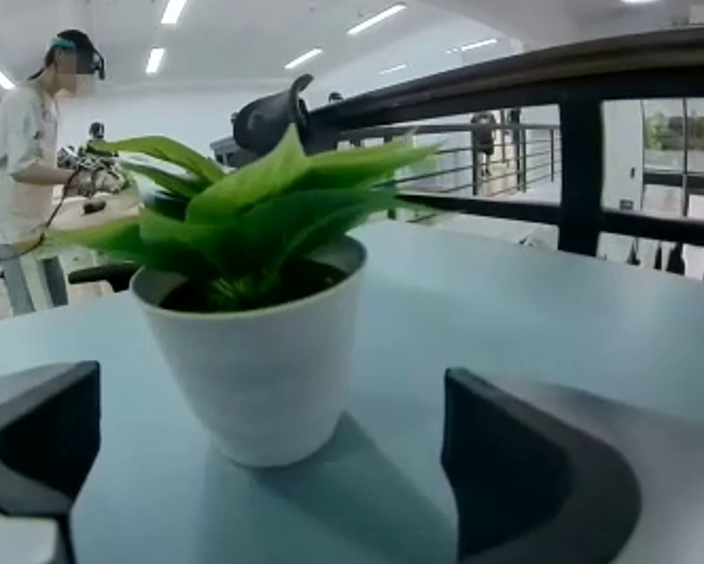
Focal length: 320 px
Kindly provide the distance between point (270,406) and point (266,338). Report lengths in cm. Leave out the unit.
3.8

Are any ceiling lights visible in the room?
Yes, there are several bright lights on the ceiling.

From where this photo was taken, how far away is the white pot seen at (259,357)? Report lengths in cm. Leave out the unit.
10.8

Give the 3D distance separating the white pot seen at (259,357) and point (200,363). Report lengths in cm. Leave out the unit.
2.3

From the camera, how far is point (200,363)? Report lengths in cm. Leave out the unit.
10.8

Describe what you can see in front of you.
A leafy green plant in a white pot stands on a pale blue-grey table between my gripper's two dark jaws. Behind it is a bright room with ceiling lights and dark railings. On the left, a person in a light shirt is wearing something dark on their head.

